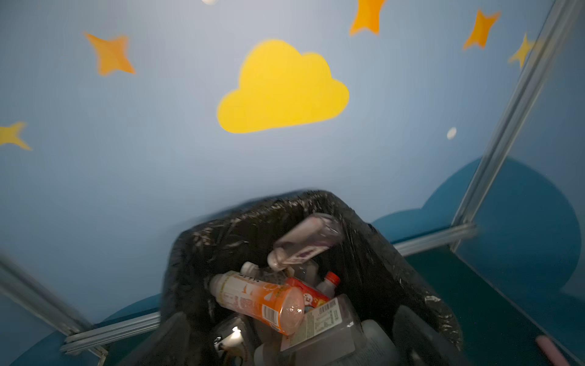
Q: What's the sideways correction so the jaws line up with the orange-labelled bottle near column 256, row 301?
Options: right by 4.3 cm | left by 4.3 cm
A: left by 4.3 cm
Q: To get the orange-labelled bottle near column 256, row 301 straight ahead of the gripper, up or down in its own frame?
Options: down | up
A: down
